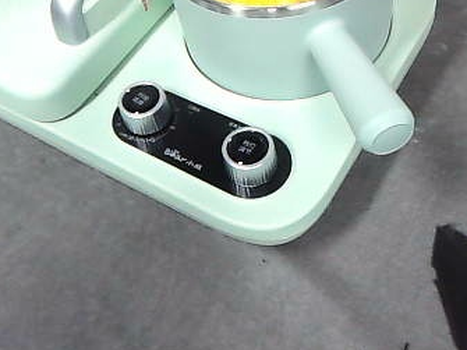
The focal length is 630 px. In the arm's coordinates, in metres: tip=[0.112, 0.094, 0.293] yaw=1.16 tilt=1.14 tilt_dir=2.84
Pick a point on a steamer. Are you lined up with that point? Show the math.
Steamer: at (261, 53)
Where the gripper would land if lowered straight down: below the picture
Error right in the picture ~ 0.002 m
Error up in the picture ~ 0.231 m
Picture right, in the arm's axes = (cos(yaw), sin(yaw)) = (cos(1.16), sin(1.16)) = (0.399, 0.917)
Picture up, in the arm's axes = (-sin(yaw), cos(yaw)) = (-0.917, 0.399)
Move = error right * picture right + error up * picture up = 0.002 * (0.399, 0.917) + 0.231 * (-0.917, 0.399) = (-0.211, 0.094) m
Target = tip + move = (0.112, 0.094) + (-0.211, 0.094) = (-0.099, 0.188) m
Length of the move = sqrt((-0.211)**2 + 0.094**2) = 0.231 m
Lined up (within 0.02 m)? 0.231 >= 0.02, so no
